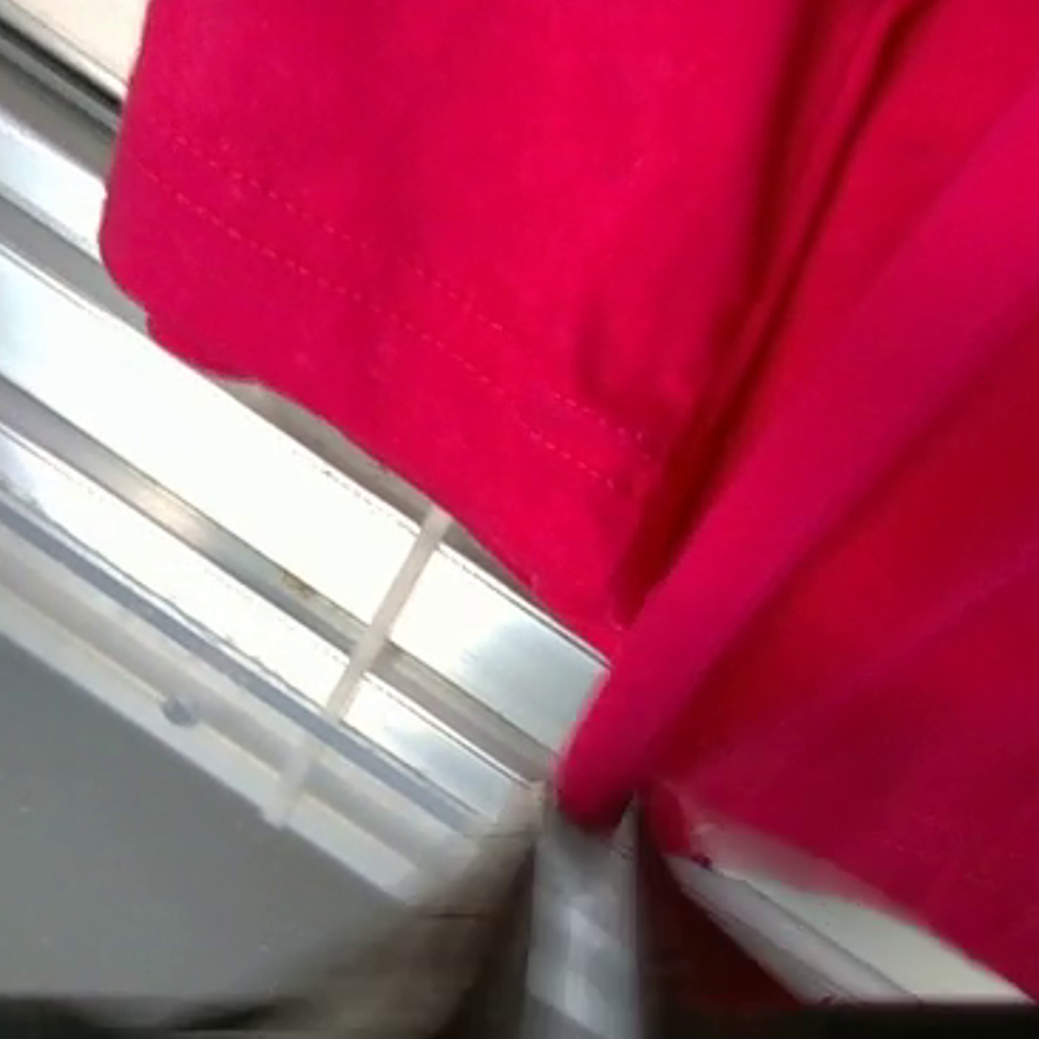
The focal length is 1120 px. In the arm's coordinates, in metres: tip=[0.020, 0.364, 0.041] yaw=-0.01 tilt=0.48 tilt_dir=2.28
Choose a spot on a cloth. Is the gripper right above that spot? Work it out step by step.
Cloth: at (980, 390)
Going straight down, the gripper lands at: (644, 712)
Gap right in the image ≈ 0.042 m
Gap up in the image ≈ 0.057 m
Image right, in the arm's axes = (cos(yaw), sin(yaw)) = (cos(-0.01), sin(-0.01)) = (1.000, -0.010)
Image up, in the arm's axes = (-sin(yaw), cos(yaw)) = (0.010, 1.000)
Move = gap right × image right + gap up × image up = 0.042 × (1.000, -0.010) + 0.057 × (0.010, 1.000) = (0.043, 0.057) m
New position = tip + move = (0.020, 0.364) + (0.043, 0.057) = (0.063, 0.421) m
Distance to move = √(0.043² + 0.057²) = 0.071 m
Lined up (within 0.02 m)? 0.071 ≥ 0.02, so no
